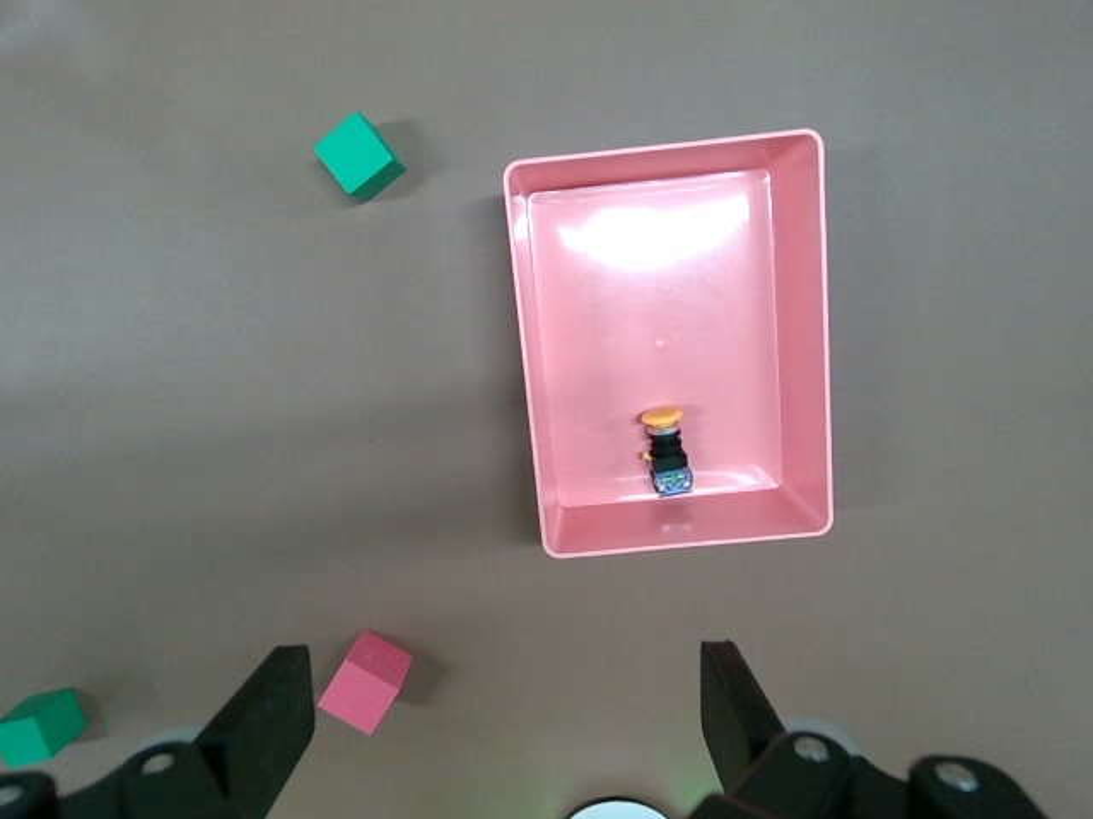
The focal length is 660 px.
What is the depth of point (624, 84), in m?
0.570
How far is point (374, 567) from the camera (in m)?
0.667
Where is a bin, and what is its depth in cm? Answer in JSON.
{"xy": [818, 343], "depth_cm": 52.7}
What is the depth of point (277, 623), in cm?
68.3
